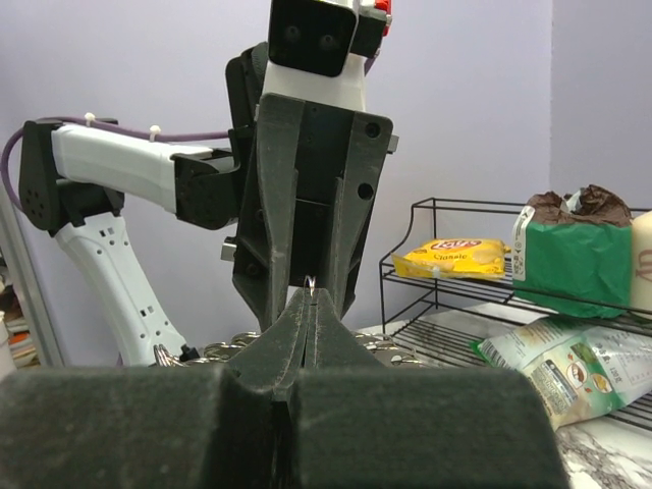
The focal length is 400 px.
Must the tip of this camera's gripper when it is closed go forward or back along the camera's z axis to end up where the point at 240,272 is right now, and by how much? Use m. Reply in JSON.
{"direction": "forward", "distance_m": 0.070}

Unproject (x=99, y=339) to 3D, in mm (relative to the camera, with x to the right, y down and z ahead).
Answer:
(-438, 178, 756)

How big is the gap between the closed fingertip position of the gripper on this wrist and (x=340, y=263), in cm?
3.2

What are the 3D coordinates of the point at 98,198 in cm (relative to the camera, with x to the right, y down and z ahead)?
(-26.7, -5.6, 45.9)

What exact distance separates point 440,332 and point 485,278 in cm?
25.3

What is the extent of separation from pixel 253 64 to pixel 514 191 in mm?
746

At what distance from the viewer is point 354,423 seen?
31 mm

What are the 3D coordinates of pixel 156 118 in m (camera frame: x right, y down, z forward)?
(-0.292, -0.217, 0.674)

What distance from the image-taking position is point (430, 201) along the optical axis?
82.3 cm

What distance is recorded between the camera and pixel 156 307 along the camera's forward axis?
1.595 feet

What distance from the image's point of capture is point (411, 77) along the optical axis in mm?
754

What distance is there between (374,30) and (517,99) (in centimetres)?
73.7

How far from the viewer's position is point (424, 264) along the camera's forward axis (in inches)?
25.36

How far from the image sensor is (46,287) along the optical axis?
0.706 metres

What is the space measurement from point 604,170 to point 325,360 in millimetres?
844

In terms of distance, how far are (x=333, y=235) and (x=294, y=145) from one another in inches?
1.93

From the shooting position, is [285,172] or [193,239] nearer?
[285,172]

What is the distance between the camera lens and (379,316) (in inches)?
33.66

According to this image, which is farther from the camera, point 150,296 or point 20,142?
point 20,142

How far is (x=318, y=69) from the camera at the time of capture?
0.211 metres

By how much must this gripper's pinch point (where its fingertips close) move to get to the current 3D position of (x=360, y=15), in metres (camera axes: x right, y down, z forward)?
(0.021, -0.131, 0.042)

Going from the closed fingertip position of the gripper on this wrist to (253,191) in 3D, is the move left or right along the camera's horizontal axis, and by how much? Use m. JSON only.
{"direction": "left", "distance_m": 0.036}

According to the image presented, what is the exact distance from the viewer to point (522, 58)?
0.791m

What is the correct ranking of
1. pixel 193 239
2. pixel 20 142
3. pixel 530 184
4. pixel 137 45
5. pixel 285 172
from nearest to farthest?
pixel 285 172
pixel 20 142
pixel 137 45
pixel 193 239
pixel 530 184

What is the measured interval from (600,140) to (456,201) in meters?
0.277

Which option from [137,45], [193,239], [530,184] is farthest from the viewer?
[530,184]

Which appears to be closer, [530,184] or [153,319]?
[153,319]
